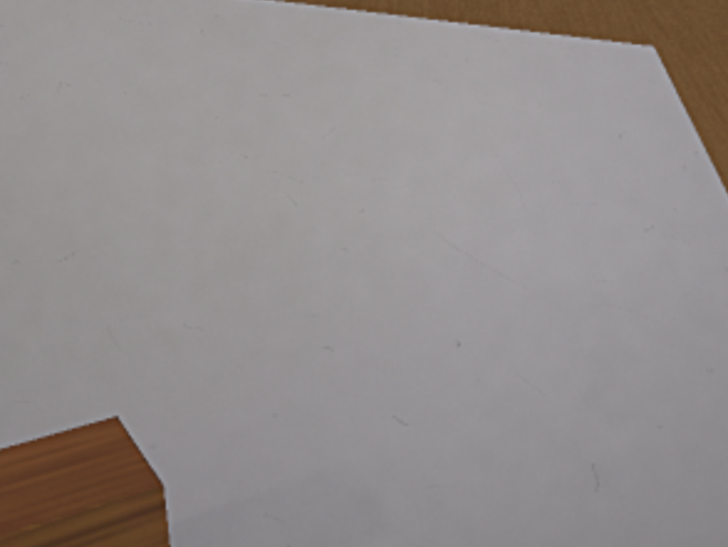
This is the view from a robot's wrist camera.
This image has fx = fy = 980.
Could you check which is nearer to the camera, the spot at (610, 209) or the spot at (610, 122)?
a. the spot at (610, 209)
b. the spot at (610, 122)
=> a
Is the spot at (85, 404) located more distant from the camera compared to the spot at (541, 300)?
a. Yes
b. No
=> b
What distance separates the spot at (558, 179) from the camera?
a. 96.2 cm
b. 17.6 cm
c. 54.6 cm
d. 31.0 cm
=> c
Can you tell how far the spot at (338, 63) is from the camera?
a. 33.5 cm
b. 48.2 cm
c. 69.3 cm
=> c
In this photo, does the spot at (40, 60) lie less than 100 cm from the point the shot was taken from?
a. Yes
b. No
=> a
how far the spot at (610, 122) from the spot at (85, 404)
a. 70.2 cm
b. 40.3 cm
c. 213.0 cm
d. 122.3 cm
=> b
